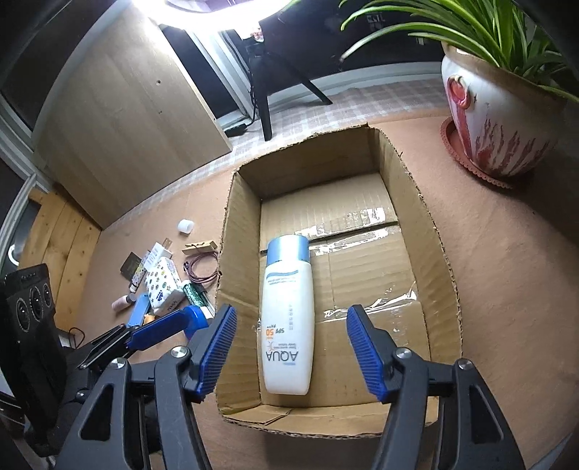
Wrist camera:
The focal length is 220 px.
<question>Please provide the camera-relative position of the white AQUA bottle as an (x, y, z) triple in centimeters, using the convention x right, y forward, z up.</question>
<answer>(-0.2, 18.6, -3.0)</answer>
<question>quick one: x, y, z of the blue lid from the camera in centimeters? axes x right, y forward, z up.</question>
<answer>(-0.4, 20.8, 0.4)</answer>
